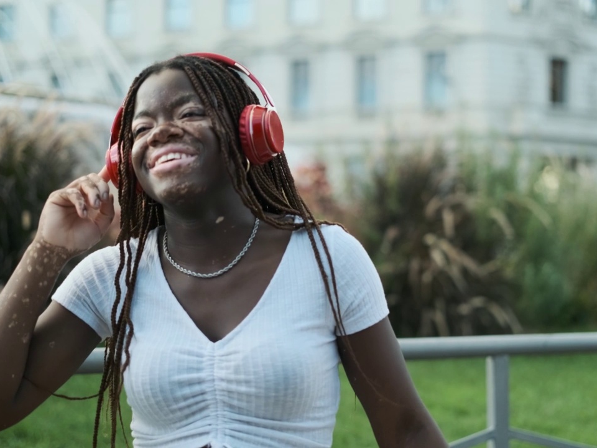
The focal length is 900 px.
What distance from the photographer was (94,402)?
2.55 metres

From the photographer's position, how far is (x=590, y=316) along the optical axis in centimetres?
827

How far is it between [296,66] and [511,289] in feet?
84.6

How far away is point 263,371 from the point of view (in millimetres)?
1446

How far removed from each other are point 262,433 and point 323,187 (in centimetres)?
693

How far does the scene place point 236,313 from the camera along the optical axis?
4.93 ft

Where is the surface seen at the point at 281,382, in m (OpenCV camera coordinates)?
(-0.03, 0.26, 1.45)

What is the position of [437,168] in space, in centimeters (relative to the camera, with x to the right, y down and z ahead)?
(123, -49, 795)

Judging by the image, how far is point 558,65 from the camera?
105 ft

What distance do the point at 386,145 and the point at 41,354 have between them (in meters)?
6.95

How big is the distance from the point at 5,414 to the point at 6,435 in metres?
0.56

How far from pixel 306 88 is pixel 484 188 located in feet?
81.3

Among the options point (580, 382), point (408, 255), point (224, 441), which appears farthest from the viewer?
point (408, 255)

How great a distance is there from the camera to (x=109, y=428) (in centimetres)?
215

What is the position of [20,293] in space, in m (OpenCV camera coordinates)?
(-0.47, 0.12, 1.52)

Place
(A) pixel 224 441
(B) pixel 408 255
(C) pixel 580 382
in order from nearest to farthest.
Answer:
1. (A) pixel 224 441
2. (C) pixel 580 382
3. (B) pixel 408 255

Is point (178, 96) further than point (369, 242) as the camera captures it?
No

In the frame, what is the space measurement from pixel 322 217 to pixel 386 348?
18.8 ft

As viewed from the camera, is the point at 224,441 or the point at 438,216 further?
the point at 438,216

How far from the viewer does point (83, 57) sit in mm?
30956

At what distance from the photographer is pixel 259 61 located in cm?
3281

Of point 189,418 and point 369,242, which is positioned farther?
point 369,242

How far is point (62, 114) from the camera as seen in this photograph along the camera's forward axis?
8268 millimetres
